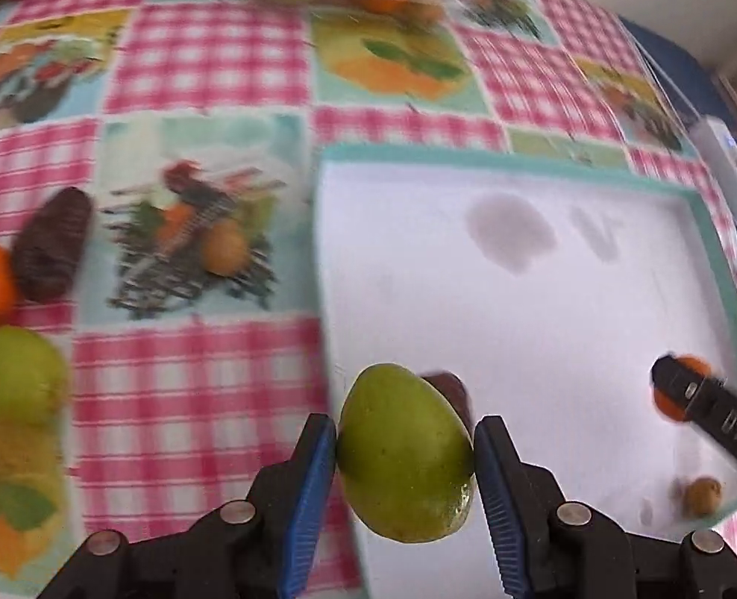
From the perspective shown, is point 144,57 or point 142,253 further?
point 144,57

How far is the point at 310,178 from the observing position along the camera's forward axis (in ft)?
0.775

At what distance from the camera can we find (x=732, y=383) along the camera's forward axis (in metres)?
0.257

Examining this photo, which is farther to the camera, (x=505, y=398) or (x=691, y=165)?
(x=691, y=165)

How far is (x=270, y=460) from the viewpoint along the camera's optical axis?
7.23 inches

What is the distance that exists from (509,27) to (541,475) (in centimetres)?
39.6

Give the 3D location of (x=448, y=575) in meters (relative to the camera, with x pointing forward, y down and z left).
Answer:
(0.179, 0.126, -0.035)

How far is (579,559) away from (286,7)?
0.355 m

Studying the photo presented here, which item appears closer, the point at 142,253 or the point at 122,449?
the point at 122,449

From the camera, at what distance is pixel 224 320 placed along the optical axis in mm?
200

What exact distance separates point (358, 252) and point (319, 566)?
5.81 inches

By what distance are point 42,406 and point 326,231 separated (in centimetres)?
15.4

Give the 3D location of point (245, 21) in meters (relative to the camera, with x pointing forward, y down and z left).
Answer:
(0.269, -0.193, 0.088)

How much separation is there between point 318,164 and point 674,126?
0.380m

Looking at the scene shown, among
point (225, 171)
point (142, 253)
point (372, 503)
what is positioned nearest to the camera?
point (372, 503)

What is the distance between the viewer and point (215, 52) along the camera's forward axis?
9.76 inches

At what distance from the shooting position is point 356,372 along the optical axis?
204 millimetres

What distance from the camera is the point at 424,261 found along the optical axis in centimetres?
23.1

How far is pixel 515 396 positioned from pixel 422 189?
12.1 cm

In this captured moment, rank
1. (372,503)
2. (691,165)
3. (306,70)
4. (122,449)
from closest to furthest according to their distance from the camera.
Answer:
1. (372,503)
2. (122,449)
3. (306,70)
4. (691,165)

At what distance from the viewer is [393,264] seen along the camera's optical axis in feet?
0.743

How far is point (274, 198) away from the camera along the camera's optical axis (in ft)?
0.749

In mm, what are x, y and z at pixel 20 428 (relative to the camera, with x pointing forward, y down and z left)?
(157, 57, 159)
